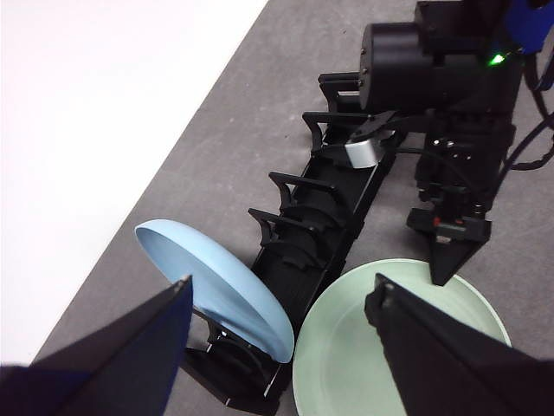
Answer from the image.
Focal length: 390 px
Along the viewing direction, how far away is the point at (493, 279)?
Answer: It's about 36.7 cm away.
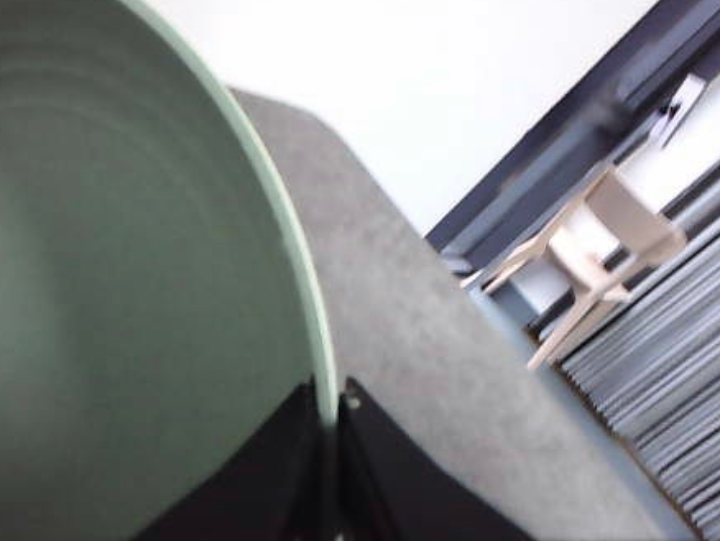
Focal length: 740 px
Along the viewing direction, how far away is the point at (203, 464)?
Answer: It's about 15.9 cm away.
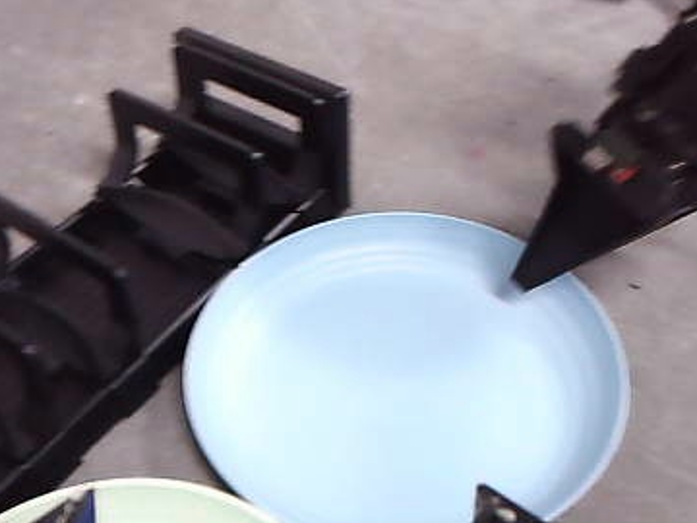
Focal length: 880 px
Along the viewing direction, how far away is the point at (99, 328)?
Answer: It's about 43.0 cm away.
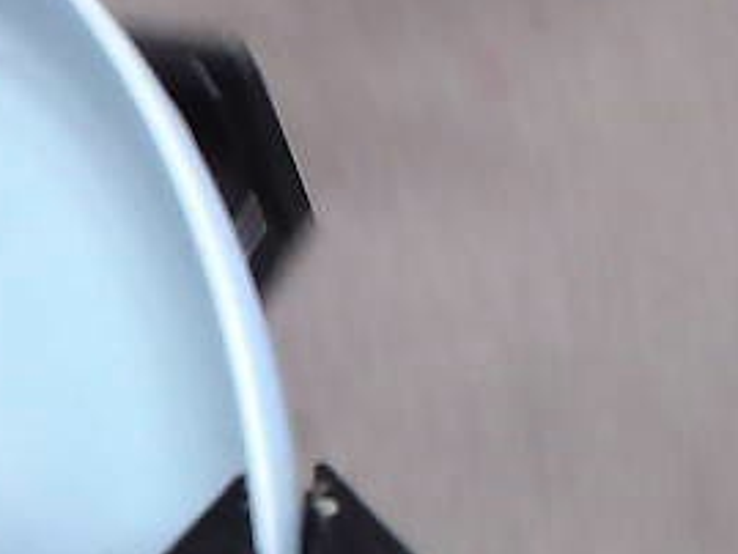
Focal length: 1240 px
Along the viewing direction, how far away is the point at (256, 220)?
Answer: It's about 40.8 cm away.
